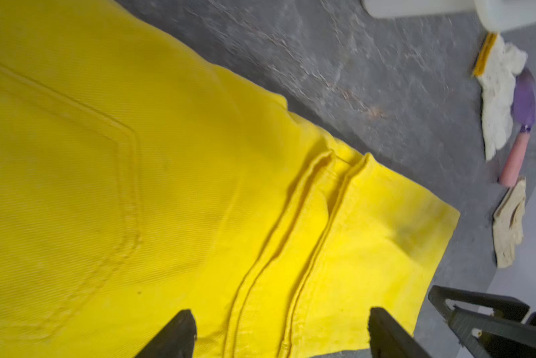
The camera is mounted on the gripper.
To aim the arm at the big bright-yellow soft cloth trousers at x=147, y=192, jog it 0.077 m left and 0.028 m up.
The approach-axis offset between the TCP and the big bright-yellow soft cloth trousers is 0.059 m.
